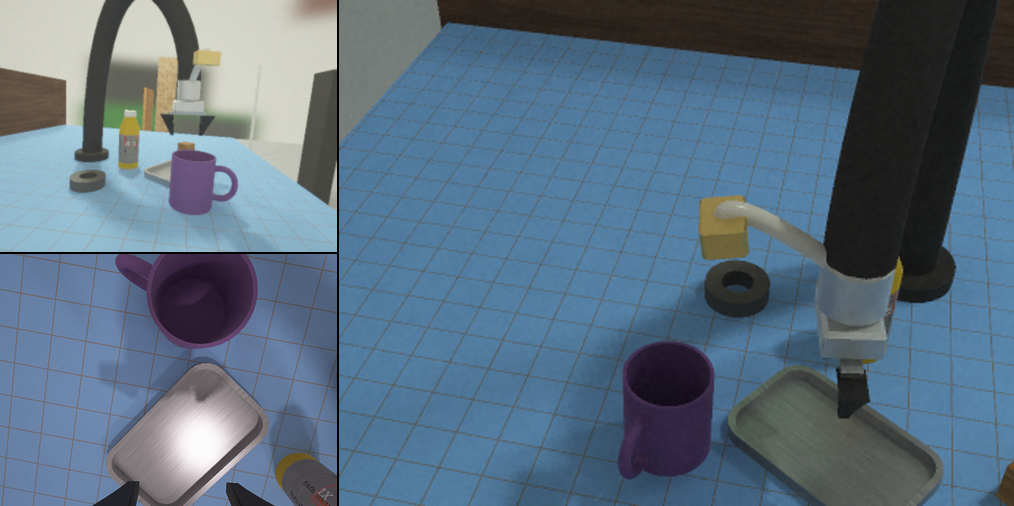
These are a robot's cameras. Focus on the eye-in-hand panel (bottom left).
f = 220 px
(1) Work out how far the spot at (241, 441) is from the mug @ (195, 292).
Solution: 16.6 centimeters
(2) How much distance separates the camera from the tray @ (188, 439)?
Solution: 24.1 centimeters
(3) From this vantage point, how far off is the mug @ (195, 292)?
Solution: 21.8 centimeters
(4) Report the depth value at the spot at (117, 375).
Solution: 23.6 centimeters
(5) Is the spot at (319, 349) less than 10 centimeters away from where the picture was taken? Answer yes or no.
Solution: no
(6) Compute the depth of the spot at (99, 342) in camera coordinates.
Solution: 23.2 centimeters
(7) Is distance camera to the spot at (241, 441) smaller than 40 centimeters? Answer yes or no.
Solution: yes
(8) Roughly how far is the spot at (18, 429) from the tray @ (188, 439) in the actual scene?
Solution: 19.6 centimeters
